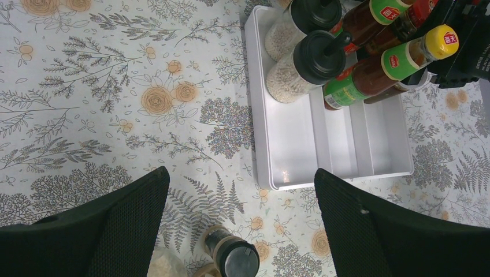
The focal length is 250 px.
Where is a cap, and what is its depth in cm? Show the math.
Position in the image: (441, 37)
Endpoints: (434, 27), (449, 56)
Span in pixels = sqrt((449 - 434)^2 + (56 - 27)^2) = 33 px
Actual span: about 3.2 cm
Depth = focal length * actual span / span in pixels = 250 * 3.2 / 33 = 24.2 cm
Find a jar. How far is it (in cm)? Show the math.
Position in the image: (312, 63)
Endpoints: (295, 46), (325, 83)
Span in pixels = sqrt((325 - 295)^2 + (83 - 46)^2) = 48 px
Actual span: about 5.8 cm
Depth = focal length * actual span / span in pixels = 250 * 5.8 / 48 = 30.2 cm
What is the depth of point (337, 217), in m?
0.115
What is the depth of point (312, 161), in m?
0.399
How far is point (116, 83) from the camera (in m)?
0.320
